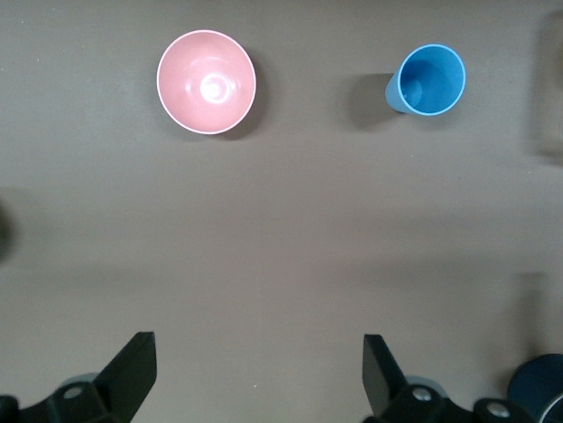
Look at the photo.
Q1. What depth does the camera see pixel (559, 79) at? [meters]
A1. 0.52 m

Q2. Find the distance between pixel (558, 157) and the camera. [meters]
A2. 0.54 m

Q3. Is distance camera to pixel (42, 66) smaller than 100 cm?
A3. Yes

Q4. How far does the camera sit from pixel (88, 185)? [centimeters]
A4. 56 cm

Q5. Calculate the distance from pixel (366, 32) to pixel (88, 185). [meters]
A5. 0.49 m

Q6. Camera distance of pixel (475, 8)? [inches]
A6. 20 in

